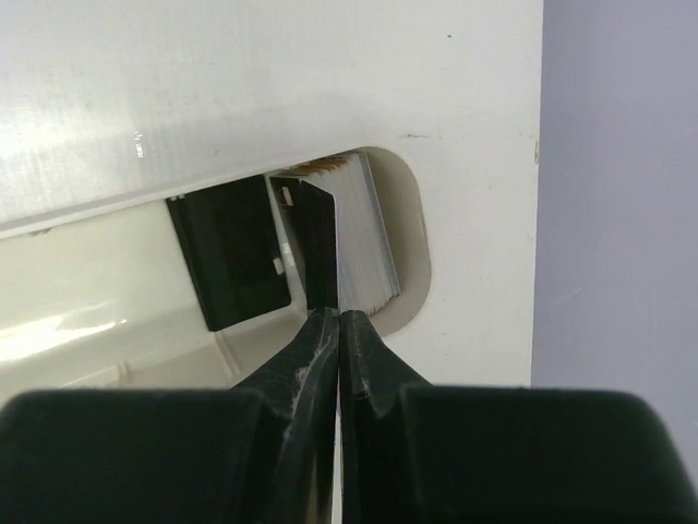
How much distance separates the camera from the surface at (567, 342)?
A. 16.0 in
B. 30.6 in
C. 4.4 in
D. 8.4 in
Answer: A. 16.0 in
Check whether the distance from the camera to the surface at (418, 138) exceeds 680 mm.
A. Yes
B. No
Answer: B. No
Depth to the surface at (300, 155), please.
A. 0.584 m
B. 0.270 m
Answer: B. 0.270 m
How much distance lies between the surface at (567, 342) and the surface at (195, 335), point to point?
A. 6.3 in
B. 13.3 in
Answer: B. 13.3 in
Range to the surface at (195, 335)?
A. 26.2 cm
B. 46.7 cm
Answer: A. 26.2 cm
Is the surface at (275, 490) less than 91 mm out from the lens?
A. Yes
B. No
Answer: A. Yes
